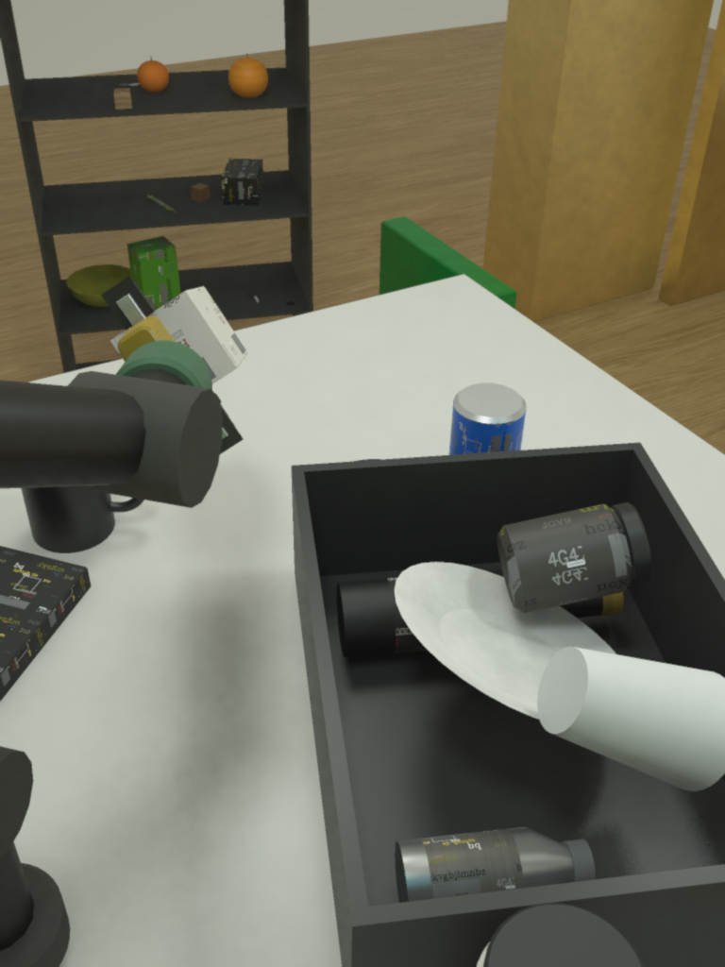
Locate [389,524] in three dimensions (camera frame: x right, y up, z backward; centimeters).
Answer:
(2.3, -3.5, -86.9)

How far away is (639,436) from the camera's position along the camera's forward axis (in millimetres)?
1083

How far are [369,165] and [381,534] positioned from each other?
321.6 centimetres

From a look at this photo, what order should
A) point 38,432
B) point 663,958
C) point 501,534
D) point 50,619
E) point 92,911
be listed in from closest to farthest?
point 38,432
point 663,958
point 92,911
point 501,534
point 50,619

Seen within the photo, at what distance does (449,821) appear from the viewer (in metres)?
0.699

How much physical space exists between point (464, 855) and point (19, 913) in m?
0.265

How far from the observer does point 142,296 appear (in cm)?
67.2

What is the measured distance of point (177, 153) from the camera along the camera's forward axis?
12.823ft

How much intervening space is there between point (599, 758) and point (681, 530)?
0.183 m

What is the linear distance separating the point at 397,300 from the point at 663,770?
2.752 feet

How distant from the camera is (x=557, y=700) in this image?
609 mm

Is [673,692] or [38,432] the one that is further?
[673,692]

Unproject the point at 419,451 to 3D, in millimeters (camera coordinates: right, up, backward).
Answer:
(60, 33, -1054)

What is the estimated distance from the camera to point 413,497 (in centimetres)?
85.4

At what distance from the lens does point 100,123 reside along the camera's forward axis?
13.712ft

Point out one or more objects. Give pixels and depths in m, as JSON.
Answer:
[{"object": "plate", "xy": [487, 630], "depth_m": 0.743}, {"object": "cup", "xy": [638, 714], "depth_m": 0.590}]

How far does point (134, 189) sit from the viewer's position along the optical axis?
91.67 inches
